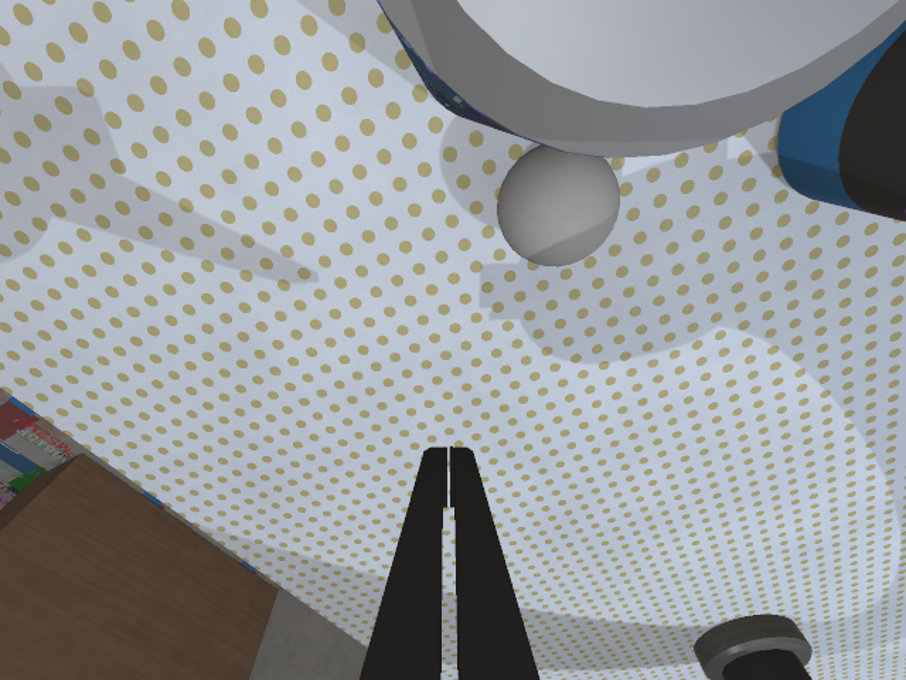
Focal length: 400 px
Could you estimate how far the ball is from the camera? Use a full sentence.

The estimated depth of the ball from the camera is 12.5 cm.

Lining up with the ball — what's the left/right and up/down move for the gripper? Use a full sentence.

Depth aside, aligning with the ball needs a move of 3.5 cm to the right and 6.8 cm up.

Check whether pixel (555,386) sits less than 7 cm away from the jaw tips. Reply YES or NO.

NO

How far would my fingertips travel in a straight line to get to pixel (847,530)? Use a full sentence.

Distance from the claw tips to pixel (847,530) is estimated at 34.0 cm.

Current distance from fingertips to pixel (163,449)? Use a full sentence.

Measured at the fingertips, my distance to pixel (163,449) is 19.3 cm.

